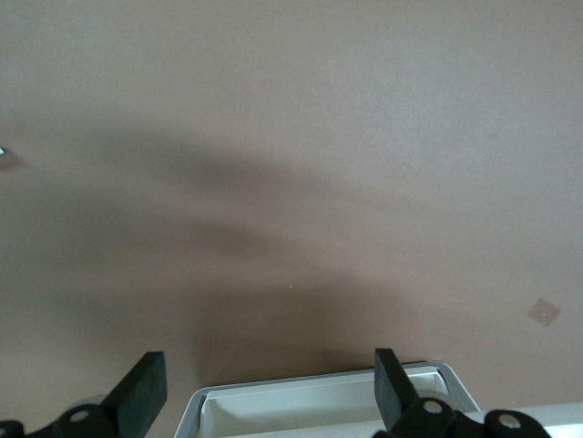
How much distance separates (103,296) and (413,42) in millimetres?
393

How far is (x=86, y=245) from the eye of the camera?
1.174 ft

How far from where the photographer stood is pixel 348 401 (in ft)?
1.22

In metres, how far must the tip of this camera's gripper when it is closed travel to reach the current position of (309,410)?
0.25

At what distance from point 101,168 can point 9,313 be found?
19.8cm

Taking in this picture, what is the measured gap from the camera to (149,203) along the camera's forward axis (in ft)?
1.14

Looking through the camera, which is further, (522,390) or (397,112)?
(522,390)

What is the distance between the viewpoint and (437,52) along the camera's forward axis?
12.17 inches

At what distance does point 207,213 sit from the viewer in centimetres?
34.9

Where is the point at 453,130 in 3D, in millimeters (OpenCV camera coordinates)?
(147, -86, 326)

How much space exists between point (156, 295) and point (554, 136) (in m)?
0.42

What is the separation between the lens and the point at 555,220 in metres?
0.35

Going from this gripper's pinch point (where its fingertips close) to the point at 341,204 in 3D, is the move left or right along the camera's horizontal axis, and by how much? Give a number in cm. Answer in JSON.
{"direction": "right", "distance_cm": 5.6}

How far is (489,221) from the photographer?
0.35m

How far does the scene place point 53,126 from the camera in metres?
0.33

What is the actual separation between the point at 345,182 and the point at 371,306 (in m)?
0.14

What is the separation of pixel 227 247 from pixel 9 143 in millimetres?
228

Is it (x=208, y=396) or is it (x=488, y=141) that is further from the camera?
(x=208, y=396)

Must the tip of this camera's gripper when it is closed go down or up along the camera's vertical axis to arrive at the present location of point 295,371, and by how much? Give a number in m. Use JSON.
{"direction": "down", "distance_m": 0.104}

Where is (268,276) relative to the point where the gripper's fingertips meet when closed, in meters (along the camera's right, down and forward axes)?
(-0.017, -0.007, 0.201)

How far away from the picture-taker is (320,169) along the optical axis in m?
0.34

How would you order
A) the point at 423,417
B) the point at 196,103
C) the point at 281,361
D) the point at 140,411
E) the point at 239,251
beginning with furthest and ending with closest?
the point at 281,361, the point at 239,251, the point at 196,103, the point at 140,411, the point at 423,417

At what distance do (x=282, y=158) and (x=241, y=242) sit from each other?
0.306 feet

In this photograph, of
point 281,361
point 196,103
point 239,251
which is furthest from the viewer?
point 281,361

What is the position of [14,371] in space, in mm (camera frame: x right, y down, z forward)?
(-317, 168, 397)

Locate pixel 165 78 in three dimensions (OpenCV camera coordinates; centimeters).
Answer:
(-11.7, -13.0, 31.7)

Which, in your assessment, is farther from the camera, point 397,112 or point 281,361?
point 281,361
